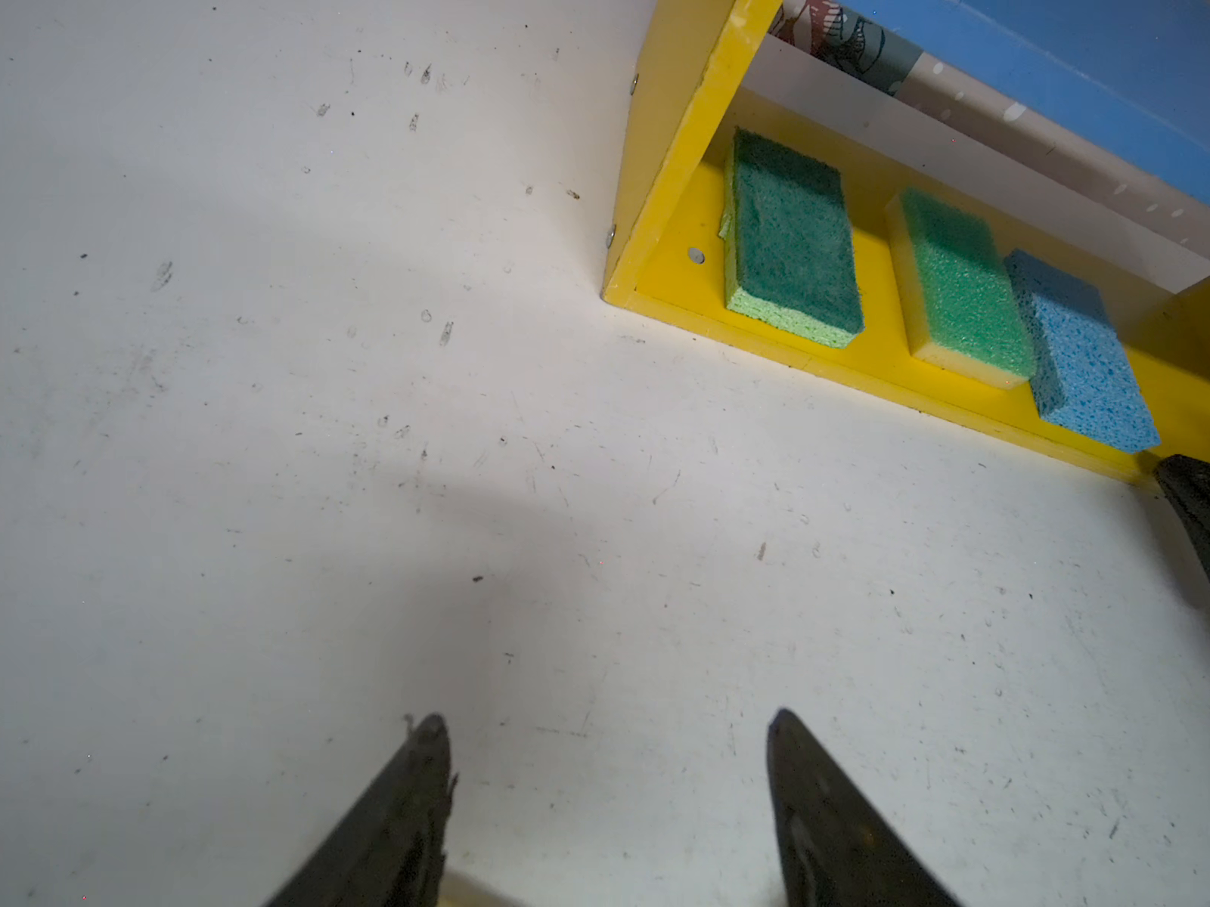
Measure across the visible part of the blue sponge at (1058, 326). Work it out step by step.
Actual span ≈ 13.0 cm
Edges: (1028, 254), (1107, 444)
Apparent span = √((1107 - 1028)² + (444 - 254)²) = 206 px
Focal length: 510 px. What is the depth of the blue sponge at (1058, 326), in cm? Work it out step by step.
Depth = focal length · actual span / apparent span = 510 · 13.0 / 206 = 32.2 cm
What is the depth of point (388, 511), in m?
0.176
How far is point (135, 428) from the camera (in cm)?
16.2
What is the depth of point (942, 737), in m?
0.210
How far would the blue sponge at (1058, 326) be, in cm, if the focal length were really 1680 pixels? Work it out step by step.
Depth = focal length · actual span / apparent span = 1680 · 13.0 / 206 = 106.0 cm
